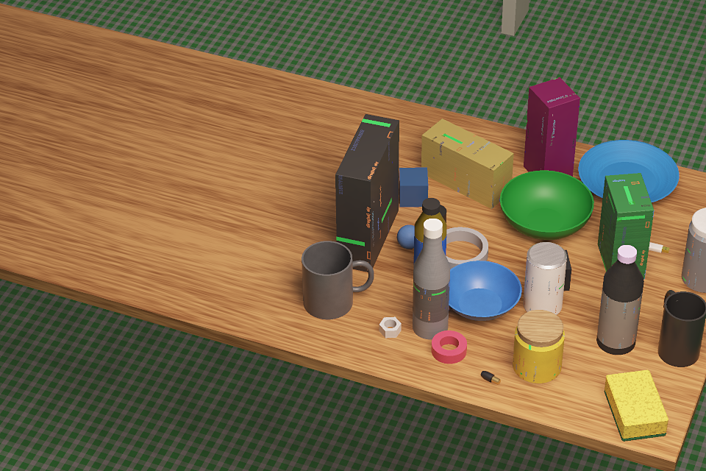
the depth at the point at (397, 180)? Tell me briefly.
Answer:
Roughly 320 centimetres.
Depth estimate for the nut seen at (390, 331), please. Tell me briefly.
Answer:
Somewhere near 301 centimetres.
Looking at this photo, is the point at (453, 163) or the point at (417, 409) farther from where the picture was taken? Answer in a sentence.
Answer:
It's the point at (417, 409).
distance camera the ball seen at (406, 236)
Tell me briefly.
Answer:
Looks like 315 centimetres.
